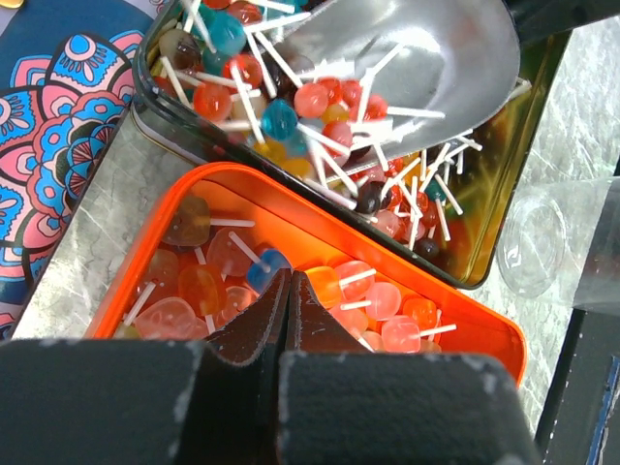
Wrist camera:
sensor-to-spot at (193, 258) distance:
164 millimeters.
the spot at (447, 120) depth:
186 millimeters.
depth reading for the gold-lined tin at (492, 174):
204 millimeters.
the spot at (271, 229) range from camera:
182 millimeters.
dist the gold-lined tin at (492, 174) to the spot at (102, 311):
195 millimeters.
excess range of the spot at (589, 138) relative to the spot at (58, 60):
175 millimeters.
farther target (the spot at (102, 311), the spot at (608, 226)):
The spot at (608, 226).
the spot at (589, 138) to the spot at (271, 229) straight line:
295 millimeters.
